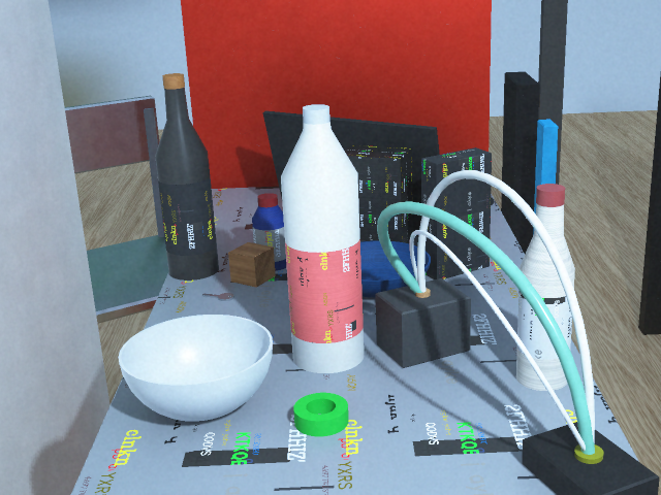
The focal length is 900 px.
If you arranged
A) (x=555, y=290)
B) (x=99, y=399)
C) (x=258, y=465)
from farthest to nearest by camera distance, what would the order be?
1. (x=99, y=399)
2. (x=555, y=290)
3. (x=258, y=465)

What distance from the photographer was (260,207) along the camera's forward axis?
53.38 inches

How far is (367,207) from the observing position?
1.365m

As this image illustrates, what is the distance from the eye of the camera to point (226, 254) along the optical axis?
145.2 centimetres

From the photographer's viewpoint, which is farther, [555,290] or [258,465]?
[555,290]

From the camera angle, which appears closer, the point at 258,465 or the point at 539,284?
the point at 258,465

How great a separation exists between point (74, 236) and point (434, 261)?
814 mm

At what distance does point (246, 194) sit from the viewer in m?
1.749

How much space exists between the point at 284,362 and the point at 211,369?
9.2 cm

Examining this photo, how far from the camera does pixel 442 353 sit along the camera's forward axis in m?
1.086

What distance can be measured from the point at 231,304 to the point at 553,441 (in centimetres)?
55.2

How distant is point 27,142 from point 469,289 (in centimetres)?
79.5

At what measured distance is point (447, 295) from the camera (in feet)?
3.556

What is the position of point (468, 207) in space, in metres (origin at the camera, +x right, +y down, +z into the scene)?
(0.200, -0.058, 1.298)

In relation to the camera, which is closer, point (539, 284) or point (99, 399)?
point (539, 284)

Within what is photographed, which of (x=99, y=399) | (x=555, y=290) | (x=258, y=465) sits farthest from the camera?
(x=99, y=399)

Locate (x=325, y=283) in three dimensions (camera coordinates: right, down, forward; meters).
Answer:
(-0.005, 0.041, 1.027)

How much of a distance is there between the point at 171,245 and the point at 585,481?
0.750 meters

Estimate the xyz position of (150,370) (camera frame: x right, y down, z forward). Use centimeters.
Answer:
(-20.6, 14.1, 103.6)

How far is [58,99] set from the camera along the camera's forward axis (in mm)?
1720

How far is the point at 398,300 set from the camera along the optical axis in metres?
1.077

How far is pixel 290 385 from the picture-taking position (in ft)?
3.436

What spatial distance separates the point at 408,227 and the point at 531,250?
1.436ft
